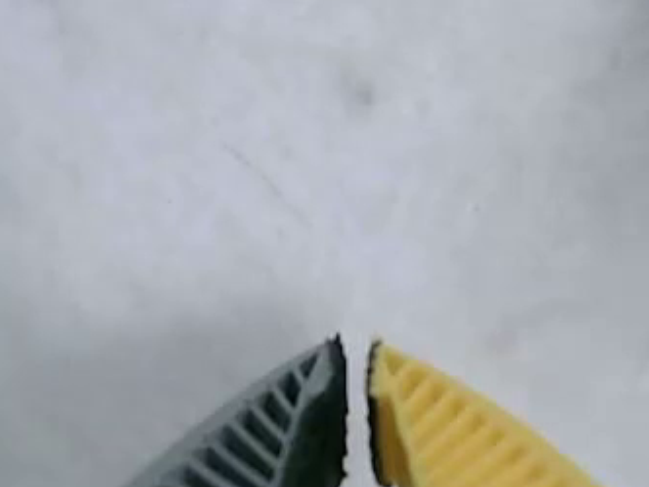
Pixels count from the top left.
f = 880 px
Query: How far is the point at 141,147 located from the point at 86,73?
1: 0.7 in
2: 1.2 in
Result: 1
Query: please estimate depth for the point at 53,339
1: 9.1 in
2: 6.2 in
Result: 2
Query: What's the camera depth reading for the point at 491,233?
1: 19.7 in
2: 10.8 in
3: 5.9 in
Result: 3
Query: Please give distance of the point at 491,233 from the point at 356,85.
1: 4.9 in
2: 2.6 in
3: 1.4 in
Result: 3
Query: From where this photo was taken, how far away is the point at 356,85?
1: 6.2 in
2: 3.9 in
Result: 1
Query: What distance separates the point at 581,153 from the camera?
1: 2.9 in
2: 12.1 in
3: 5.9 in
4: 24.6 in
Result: 3
